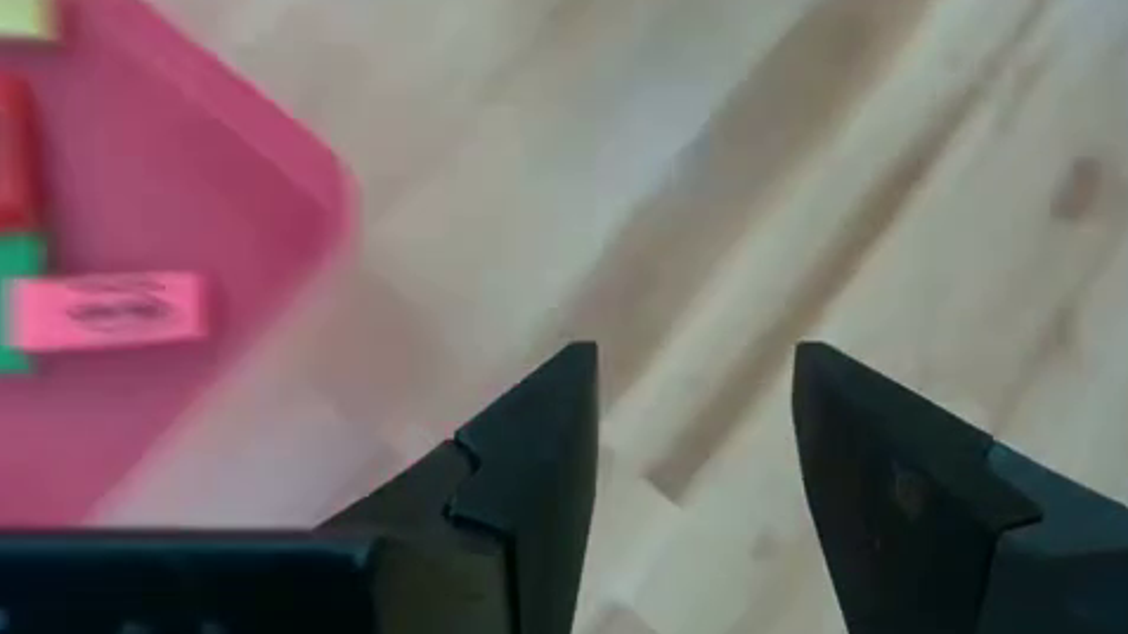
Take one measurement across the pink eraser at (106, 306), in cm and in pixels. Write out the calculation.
Actual span ~ 2.2 cm
Edge pixels: (104, 274), (109, 345)
Apparent span = sqrt((109 - 104)**2 + (345 - 274)**2) = 71 px
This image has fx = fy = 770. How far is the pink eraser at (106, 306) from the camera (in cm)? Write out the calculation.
Depth = focal length * actual span / apparent span = 770 * 2.2 / 71 = 23.9 cm
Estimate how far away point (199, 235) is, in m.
0.248
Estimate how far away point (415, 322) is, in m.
0.265
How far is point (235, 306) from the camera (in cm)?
25.0
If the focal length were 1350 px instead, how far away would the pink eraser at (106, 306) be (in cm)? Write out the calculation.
Depth = focal length * actual span / apparent span = 1350 * 2.2 / 71 = 41.8 cm
